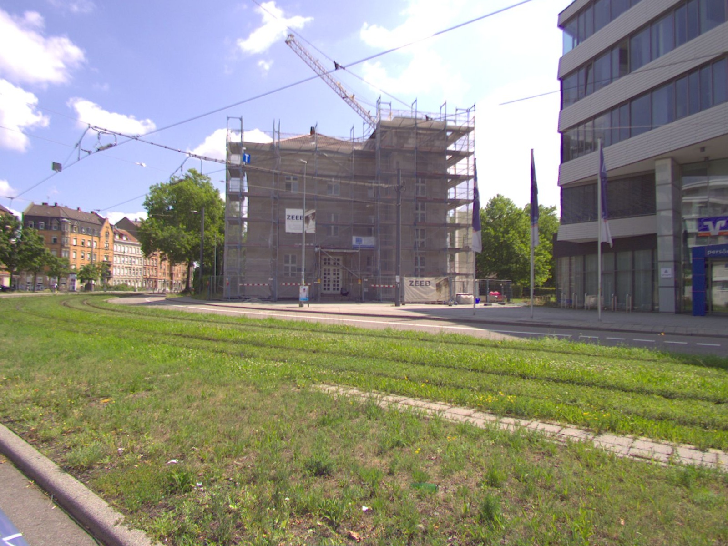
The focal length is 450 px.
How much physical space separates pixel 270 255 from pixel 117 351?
2911cm

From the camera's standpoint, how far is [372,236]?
3997cm

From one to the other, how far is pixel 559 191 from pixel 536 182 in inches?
560

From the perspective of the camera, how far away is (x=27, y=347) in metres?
9.36

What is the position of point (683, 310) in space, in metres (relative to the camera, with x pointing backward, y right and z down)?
(-26.47, 17.69, 2.05)

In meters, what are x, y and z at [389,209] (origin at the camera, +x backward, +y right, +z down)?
(-39.52, 2.18, -5.38)

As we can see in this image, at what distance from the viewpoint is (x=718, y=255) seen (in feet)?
77.8

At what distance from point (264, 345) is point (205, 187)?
60.1 m

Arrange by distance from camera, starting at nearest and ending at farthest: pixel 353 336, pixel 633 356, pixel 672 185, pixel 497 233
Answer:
pixel 633 356, pixel 353 336, pixel 672 185, pixel 497 233

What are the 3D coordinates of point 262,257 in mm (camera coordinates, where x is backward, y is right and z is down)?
(-37409, -8488, -1235)

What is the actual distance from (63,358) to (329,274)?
31009 mm

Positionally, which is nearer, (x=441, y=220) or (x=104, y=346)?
(x=104, y=346)

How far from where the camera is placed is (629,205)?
94.9 feet

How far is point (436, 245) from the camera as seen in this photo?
39.4 meters

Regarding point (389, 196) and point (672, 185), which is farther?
point (389, 196)

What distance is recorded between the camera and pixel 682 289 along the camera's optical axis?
1043 inches

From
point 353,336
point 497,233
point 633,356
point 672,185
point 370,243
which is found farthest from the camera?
point 497,233

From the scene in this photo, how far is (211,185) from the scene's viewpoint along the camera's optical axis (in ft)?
220

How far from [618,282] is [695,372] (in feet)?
84.9

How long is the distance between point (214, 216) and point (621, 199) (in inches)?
1962

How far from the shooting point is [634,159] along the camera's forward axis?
2634 cm

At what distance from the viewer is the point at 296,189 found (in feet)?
140

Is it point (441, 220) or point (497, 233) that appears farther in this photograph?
point (497, 233)
